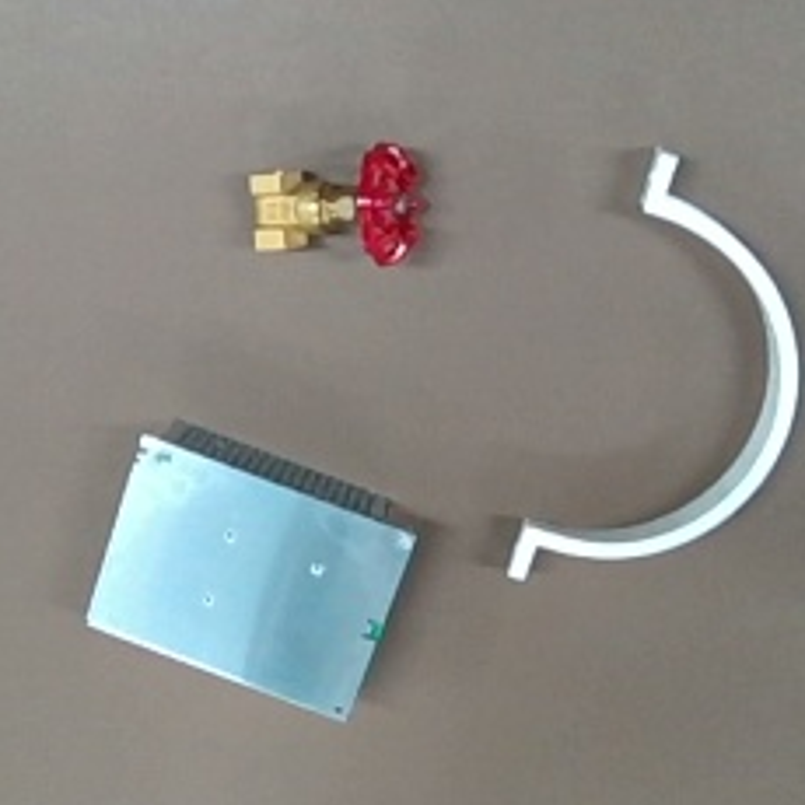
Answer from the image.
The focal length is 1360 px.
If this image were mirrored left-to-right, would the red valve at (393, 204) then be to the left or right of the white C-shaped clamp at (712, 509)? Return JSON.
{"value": "right"}
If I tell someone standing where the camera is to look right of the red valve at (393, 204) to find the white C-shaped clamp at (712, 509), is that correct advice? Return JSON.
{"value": "yes"}
